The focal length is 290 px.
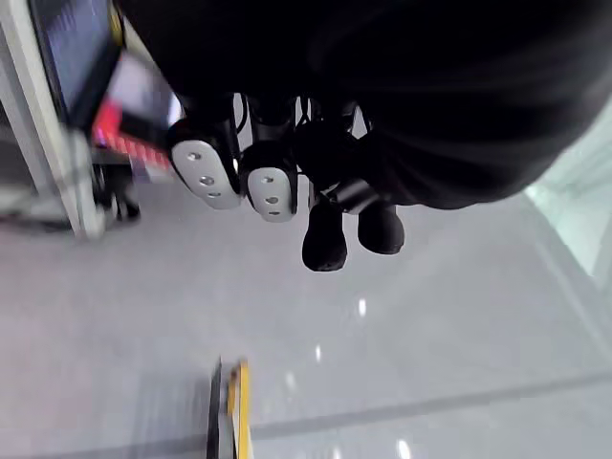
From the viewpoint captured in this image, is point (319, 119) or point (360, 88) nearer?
point (360, 88)

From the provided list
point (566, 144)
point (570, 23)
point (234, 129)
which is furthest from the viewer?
point (234, 129)

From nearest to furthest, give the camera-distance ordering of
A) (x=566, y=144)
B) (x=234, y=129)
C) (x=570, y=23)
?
1. (x=570, y=23)
2. (x=566, y=144)
3. (x=234, y=129)

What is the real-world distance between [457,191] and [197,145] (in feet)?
0.245

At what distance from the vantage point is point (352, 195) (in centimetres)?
9.7

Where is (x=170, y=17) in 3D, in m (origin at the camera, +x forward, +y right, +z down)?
(0.055, -0.028, -0.043)

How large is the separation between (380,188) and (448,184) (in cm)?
2.3

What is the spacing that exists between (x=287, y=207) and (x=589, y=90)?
0.092 metres

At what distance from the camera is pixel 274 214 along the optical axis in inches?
4.84

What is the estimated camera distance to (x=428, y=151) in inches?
2.44

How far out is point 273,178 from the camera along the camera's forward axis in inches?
3.80

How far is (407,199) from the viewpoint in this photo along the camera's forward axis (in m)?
0.086

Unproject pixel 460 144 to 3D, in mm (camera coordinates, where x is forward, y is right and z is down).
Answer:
(57, 29, -19)

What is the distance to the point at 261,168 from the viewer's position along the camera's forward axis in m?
0.093

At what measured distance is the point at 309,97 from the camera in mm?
79

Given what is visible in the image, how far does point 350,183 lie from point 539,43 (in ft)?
0.190

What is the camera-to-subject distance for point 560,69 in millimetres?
41

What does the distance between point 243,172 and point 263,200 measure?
0.053ft

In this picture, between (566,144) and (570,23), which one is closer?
(570,23)

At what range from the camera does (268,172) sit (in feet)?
0.308

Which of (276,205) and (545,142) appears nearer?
(545,142)

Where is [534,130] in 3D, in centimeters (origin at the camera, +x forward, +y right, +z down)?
(5.1, 3.9, -2.0)

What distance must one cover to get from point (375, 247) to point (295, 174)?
0.178 feet
